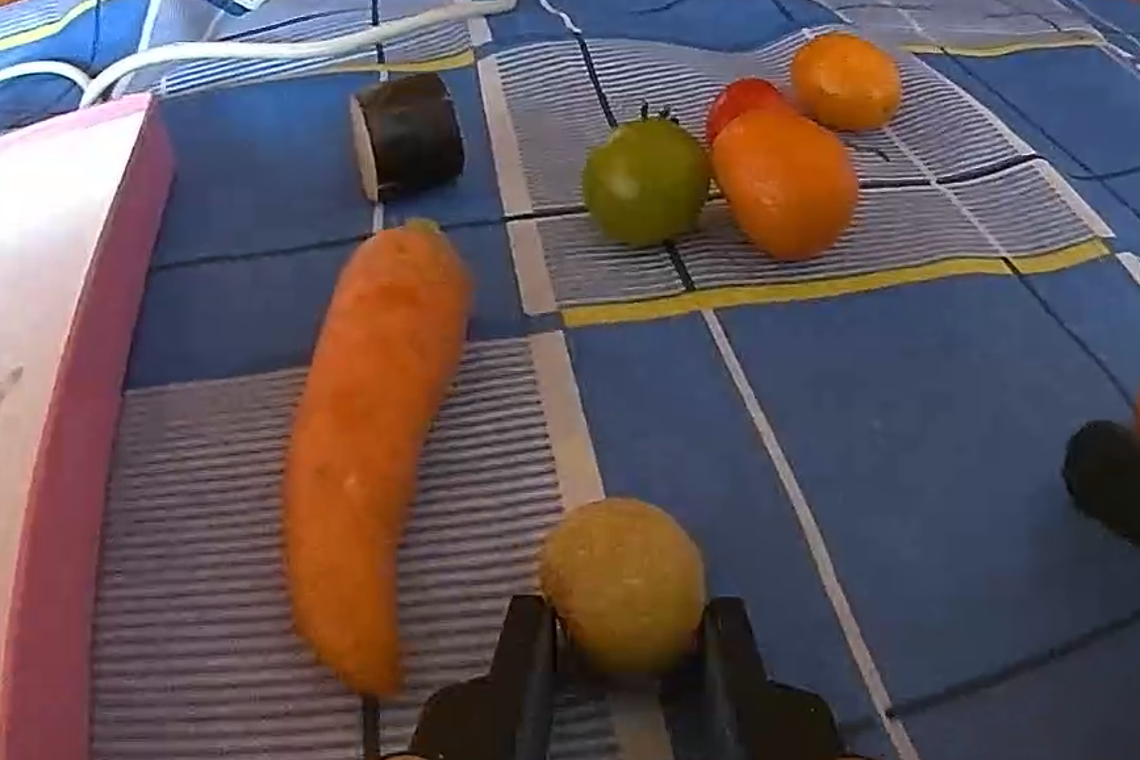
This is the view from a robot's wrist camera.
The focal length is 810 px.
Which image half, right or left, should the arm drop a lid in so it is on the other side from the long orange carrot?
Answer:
Right.
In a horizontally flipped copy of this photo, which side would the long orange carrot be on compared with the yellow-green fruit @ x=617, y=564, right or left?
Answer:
Right.
